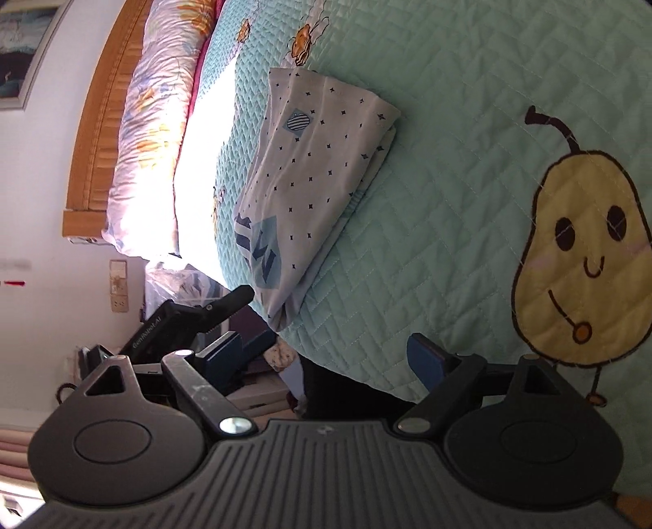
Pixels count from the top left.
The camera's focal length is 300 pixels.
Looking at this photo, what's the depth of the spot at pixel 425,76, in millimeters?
164
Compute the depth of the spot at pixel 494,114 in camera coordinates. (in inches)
5.0
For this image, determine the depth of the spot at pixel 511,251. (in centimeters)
12.4
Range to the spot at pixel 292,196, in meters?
0.252
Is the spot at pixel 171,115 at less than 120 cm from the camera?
yes
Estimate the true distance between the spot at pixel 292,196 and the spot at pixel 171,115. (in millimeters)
841
